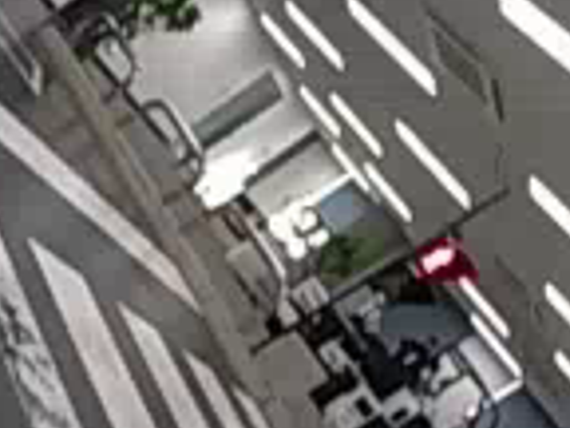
<question>does the spot at (207, 334) exceed 10 m in distance from the camera
(yes/no)</question>
<answer>No</answer>
<question>does the spot at (53, 410) exceed 4 m in distance from the camera
(yes/no)</question>
<answer>No</answer>
<question>does the spot at (17, 105) exceed 4 m in distance from the camera
(yes/no)</question>
<answer>Yes</answer>
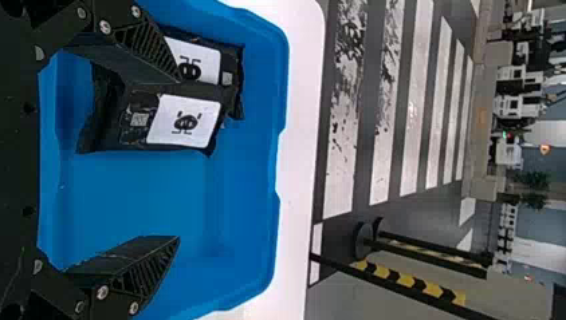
<question>does the spot at (46, 194) exceed 0.3 m in distance from the camera
(yes/no)</question>
<answer>No</answer>
<question>does the spot at (360, 67) exceed 1.1 m in distance from the camera
(yes/no)</question>
<answer>Yes</answer>
<question>does the spot at (550, 125) exceed 20 m in distance from the camera
(yes/no)</question>
<answer>No</answer>
